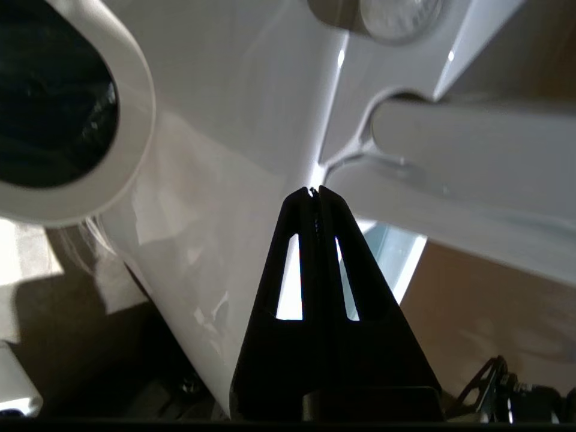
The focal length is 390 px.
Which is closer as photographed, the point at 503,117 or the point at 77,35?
the point at 503,117

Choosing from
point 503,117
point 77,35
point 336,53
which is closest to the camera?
point 503,117

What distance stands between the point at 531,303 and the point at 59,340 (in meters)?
0.859

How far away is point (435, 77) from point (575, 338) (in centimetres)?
74.1

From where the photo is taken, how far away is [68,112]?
274 mm

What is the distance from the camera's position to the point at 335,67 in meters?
0.234

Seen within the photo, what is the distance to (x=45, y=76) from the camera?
265 mm

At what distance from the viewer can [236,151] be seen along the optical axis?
0.309 meters

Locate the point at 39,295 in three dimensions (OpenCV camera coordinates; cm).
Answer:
(-38.0, 12.1, 58.0)

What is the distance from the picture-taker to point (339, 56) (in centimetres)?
23.1

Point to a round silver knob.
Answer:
(398,12)

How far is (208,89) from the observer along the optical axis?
12.29 inches

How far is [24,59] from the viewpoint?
0.852 ft

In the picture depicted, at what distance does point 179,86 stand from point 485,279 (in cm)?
72.3

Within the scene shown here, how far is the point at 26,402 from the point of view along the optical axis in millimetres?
494

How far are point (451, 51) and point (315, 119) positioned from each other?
85 millimetres

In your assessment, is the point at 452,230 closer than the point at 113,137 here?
Yes

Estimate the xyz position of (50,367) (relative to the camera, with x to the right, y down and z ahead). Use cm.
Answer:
(-39.8, 25.4, 63.5)
